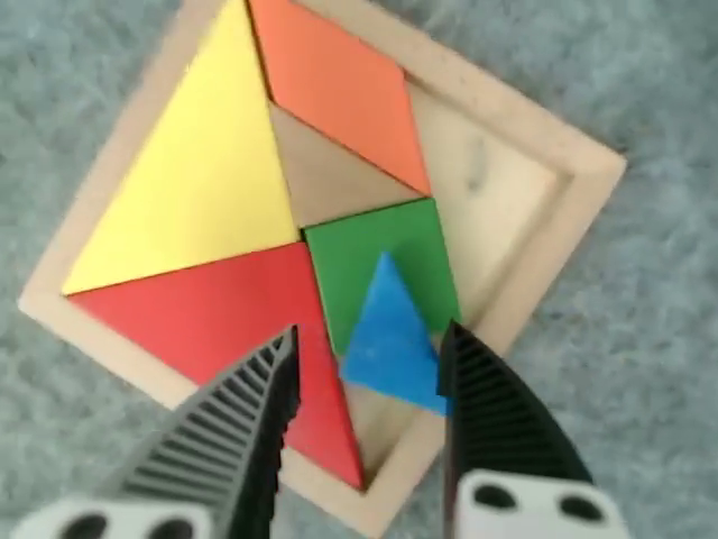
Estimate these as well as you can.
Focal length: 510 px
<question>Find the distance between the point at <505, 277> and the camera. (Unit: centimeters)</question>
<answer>Depth: 13.1 cm.</answer>
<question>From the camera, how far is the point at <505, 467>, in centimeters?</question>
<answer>Its depth is about 8.2 cm.</answer>
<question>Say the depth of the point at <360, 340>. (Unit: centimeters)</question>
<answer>Its depth is about 13.2 cm.</answer>
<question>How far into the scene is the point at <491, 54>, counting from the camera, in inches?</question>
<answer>5.3 in.</answer>
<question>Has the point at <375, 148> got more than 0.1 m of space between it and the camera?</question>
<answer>Yes</answer>
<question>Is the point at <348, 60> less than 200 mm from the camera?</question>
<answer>Yes</answer>
